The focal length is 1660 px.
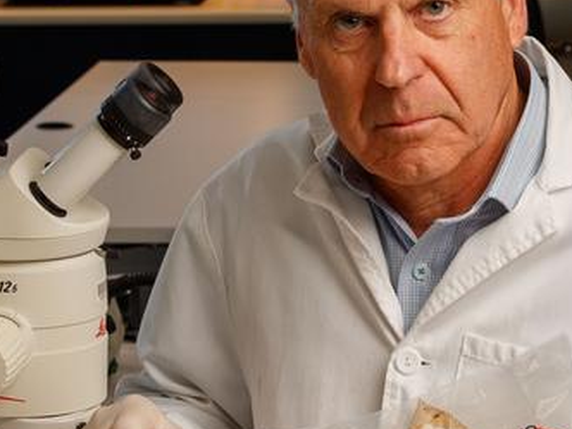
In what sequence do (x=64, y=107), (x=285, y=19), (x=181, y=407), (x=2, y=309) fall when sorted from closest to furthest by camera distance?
(x=2, y=309) < (x=181, y=407) < (x=64, y=107) < (x=285, y=19)

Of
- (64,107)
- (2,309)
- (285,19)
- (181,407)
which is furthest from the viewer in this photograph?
(285,19)

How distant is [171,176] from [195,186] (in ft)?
0.31

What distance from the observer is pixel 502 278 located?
1.53 metres

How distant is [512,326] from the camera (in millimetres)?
1519

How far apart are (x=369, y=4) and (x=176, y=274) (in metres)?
0.43

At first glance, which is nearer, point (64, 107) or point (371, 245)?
point (371, 245)

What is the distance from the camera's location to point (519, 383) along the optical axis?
1.38m

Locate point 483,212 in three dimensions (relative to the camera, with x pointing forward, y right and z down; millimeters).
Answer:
(1573, 188, -2)

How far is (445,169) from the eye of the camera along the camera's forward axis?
4.95ft

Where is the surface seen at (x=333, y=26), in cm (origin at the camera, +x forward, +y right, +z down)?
(150, 4, -17)

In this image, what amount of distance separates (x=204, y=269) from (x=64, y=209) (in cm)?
37

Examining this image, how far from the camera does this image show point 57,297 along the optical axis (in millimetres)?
1398

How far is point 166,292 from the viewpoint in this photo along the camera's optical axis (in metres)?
1.76

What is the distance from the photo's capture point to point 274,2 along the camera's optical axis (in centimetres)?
519

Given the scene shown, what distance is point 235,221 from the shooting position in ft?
5.69

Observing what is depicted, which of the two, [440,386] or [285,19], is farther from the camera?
[285,19]

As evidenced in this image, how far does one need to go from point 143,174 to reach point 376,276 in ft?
4.88

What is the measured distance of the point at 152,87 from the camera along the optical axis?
4.60 ft

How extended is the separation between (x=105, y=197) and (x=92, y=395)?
1.43 m

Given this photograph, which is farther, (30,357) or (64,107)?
(64,107)

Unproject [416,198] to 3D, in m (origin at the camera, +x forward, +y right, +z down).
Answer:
(1.61, 0.13, -0.02)

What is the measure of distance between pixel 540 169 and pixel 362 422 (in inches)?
12.3
